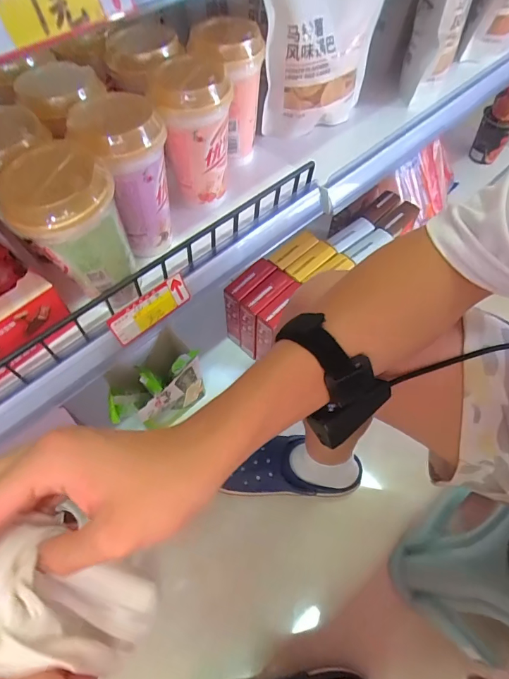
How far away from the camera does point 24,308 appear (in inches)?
13.05

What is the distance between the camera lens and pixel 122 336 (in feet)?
1.285

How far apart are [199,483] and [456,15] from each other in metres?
0.657

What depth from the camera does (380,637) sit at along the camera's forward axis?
770mm

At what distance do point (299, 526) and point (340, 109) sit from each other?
30.72 inches

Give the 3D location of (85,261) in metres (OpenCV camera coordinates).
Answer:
(-0.140, -0.065, 0.327)

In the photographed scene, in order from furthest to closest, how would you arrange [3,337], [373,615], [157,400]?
[373,615] → [157,400] → [3,337]

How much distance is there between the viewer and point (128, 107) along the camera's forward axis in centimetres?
33.6

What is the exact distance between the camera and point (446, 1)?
0.522m

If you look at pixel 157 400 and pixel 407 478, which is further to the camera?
pixel 407 478

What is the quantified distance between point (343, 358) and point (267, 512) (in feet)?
2.191

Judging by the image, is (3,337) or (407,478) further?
(407,478)

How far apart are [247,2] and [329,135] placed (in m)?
0.196

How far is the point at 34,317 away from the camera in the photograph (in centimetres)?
34.1

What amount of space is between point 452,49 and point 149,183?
525 mm

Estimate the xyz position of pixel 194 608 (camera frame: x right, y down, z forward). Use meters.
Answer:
(-0.117, 0.526, 0.774)

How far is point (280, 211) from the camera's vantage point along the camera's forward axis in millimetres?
468

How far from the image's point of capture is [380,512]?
0.831m

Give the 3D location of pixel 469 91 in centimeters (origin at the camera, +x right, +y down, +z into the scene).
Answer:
(35.3, -40.7, 64.8)

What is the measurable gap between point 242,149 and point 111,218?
24.7 centimetres

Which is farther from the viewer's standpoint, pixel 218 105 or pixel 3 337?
pixel 218 105

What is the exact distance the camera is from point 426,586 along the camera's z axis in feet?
2.173

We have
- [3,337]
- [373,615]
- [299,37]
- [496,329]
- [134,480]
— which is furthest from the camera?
[373,615]
